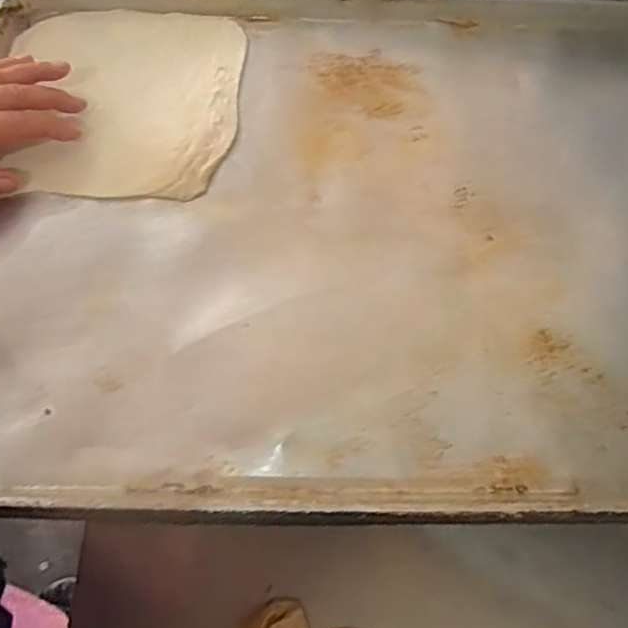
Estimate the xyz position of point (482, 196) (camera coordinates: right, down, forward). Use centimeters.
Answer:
(13.0, -9.2, 44.0)

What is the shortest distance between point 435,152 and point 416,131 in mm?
24

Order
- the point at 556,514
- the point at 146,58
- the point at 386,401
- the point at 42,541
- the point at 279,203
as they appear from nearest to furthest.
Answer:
the point at 556,514
the point at 386,401
the point at 279,203
the point at 146,58
the point at 42,541

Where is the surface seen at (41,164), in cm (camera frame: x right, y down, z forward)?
(-20.3, -11.7, 46.2)

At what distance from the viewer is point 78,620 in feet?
1.504

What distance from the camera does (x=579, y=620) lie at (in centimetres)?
42.8

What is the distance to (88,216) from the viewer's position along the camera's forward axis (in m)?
0.449

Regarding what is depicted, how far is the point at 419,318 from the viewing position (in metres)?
0.412

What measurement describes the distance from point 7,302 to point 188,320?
0.405 feet

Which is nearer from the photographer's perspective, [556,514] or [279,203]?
[556,514]

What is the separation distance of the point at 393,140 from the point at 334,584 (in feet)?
1.068

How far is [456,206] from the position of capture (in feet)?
1.435

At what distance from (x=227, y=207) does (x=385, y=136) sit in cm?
13.6

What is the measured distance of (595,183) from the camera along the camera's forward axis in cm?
44.4

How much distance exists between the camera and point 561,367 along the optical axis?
0.400 m

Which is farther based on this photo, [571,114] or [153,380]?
[571,114]

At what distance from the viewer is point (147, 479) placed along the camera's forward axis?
0.392m

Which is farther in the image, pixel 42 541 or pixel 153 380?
pixel 42 541

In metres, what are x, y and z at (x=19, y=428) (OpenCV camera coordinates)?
(-0.178, 0.065, 0.407)

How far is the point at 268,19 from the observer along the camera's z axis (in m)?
0.502

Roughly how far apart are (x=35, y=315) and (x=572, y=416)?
1.184ft

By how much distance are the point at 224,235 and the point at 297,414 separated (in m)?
0.138

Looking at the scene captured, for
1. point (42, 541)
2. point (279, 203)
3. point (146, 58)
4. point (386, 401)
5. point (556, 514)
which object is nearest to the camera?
point (556, 514)
